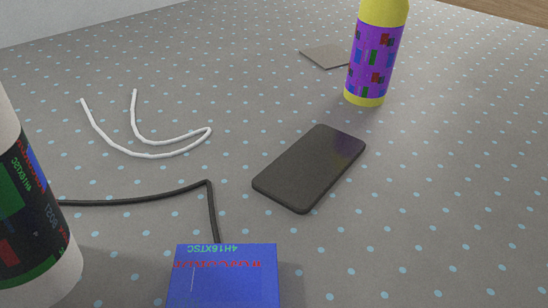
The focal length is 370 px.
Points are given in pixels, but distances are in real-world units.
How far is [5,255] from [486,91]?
2.254 feet

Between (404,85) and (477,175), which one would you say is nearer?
(477,175)

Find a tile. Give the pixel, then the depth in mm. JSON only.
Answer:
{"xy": [327, 56], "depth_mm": 702}

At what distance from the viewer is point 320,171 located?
444mm

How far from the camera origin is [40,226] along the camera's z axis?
273 mm

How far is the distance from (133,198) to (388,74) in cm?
39.1

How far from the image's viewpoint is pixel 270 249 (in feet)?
1.089

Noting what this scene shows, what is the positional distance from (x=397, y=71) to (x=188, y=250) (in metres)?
0.516

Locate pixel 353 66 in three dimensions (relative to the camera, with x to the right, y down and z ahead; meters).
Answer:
(0.119, -0.130, 0.554)

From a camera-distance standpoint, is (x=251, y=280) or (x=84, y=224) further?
(x=84, y=224)

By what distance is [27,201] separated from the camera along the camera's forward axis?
0.257 metres

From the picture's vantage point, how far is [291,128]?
1.722 feet

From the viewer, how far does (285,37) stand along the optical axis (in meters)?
0.775

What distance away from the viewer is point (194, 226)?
0.383 meters

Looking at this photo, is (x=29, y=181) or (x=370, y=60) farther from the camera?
(x=370, y=60)

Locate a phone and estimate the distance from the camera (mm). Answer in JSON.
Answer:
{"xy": [308, 168], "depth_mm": 448}

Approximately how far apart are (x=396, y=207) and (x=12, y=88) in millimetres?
581

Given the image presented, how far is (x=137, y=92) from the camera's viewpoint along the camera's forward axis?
1.902 ft

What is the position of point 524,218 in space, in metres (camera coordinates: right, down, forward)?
(0.276, 0.071, 0.412)
